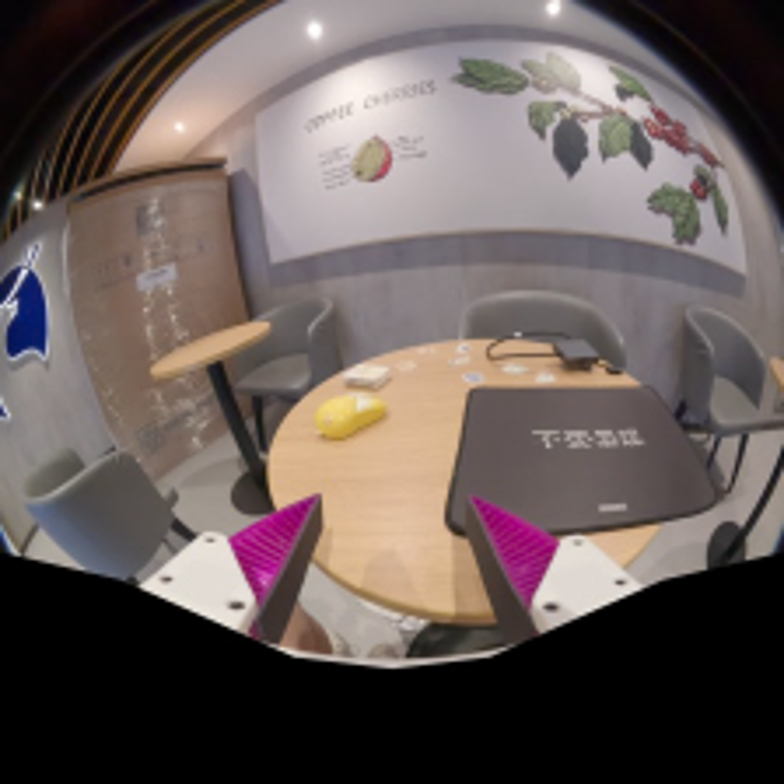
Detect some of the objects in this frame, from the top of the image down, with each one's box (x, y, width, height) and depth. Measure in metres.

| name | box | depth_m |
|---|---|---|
| gray chair | [458, 290, 168, 78] | 1.163 |
| gray chair | [231, 298, 112, 154] | 1.956 |
| small round wooden table | [150, 322, 120, 192] | 0.930 |
| small round wooden table | [270, 340, 388, 286] | 0.287 |
| black power adapter | [553, 340, 49, 31] | 0.427 |
| black mat | [444, 388, 274, 148] | 0.270 |
| yellow computer mouse | [315, 392, 73, 49] | 0.372 |

